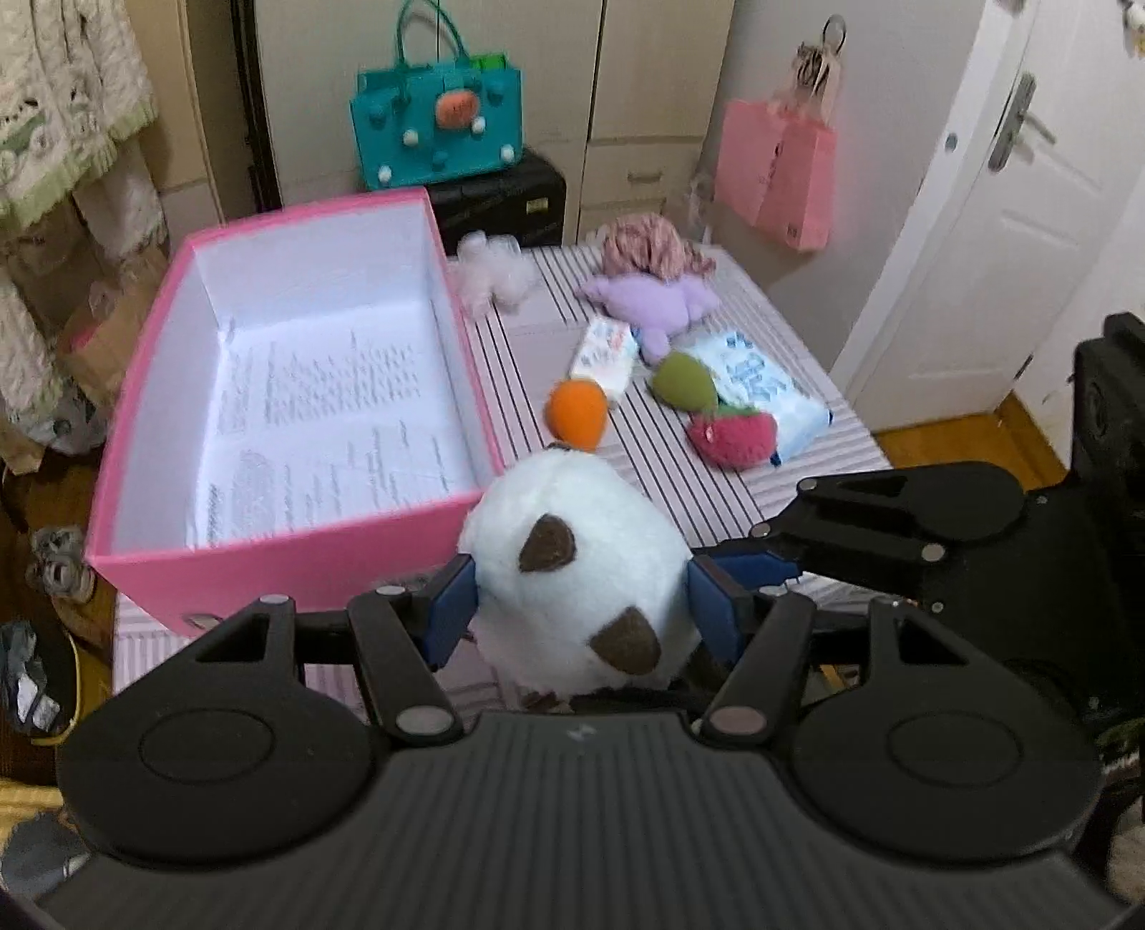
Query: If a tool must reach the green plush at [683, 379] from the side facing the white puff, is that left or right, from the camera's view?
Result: Left
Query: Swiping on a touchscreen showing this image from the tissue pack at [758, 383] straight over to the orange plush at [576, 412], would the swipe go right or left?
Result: Left
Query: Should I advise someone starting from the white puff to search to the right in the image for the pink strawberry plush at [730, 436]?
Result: Yes
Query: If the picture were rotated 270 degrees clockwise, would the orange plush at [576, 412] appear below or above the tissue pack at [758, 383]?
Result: Below
